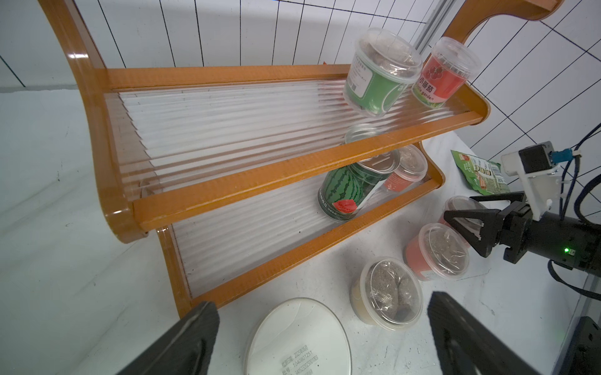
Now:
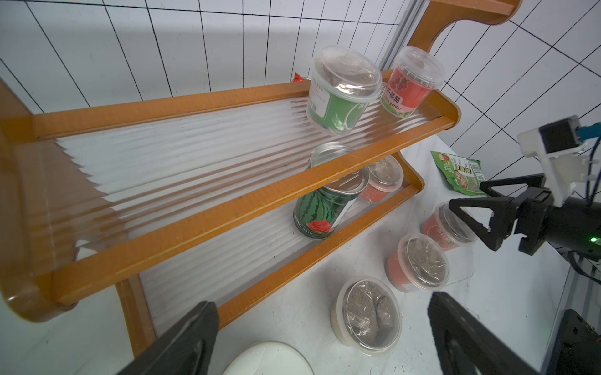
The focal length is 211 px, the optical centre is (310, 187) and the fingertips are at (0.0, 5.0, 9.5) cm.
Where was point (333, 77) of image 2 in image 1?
[377, 57]
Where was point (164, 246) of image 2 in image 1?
[218, 194]
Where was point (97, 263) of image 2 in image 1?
[170, 199]
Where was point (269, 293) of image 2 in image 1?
[295, 264]
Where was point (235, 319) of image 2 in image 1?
[263, 284]
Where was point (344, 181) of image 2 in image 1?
[375, 161]
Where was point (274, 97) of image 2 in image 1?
[313, 76]
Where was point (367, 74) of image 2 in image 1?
[408, 58]
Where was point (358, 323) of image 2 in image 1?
[381, 298]
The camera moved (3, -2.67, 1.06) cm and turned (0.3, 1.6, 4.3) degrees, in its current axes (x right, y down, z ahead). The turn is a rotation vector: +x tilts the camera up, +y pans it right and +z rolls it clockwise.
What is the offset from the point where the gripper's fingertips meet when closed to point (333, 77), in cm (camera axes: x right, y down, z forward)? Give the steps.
Match in image 1: (377, 57)
Lens distortion: small
Corrected for the turn = (377, 57) rotated by (-0.3, -1.6, -4.3) degrees = (361, 55)
Disparity in x = 361 - 333 = 28 px
Pixels from centre = 361 - 310 = 51 px
Depth = (focal length × move right - pixels from centre × move ahead) / disparity = (211 × 3 - 51 × 1.06) / 28 = (633 - 54.06) / 28 = 578.94 / 28 = 20.7 cm
Right of the camera ≈ 2.3 cm
Down from the camera ≈ -10.2 cm
Offset = (right, down, depth) - fingertips = (2.3, -10.2, 20.7) - (0.0, 5.0, 9.5) = (2.3, -15.2, 11.2) cm
Is that point where the fingertips would close? no
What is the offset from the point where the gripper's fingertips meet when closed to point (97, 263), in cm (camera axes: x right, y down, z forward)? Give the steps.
Match in image 1: (170, 199)
Lens distortion: small
Corrected for the turn = (170, 199) rotated by (-0.3, -1.6, -4.3) degrees = (163, 211)
Disparity in x = 163 - 97 = 66 px
Pixels from centre = 163 - 310 = -147 px
Depth = (focal length × move right - pixels from centre × move ahead) / disparity = (211 × 3 - (-147) × 1.06) / 66 = (633 - (-155.82)) / 66 = 788.82 / 66 = 12.0 cm
Right of the camera ≈ -12.1 cm
Down from the camera ≈ 4.0 cm
Offset = (right, down, depth) - fingertips = (-12.1, 4.0, 12.0) - (0.0, 5.0, 9.5) = (-12.1, -1.0, 2.5) cm
Is that point where the fingertips would close? no
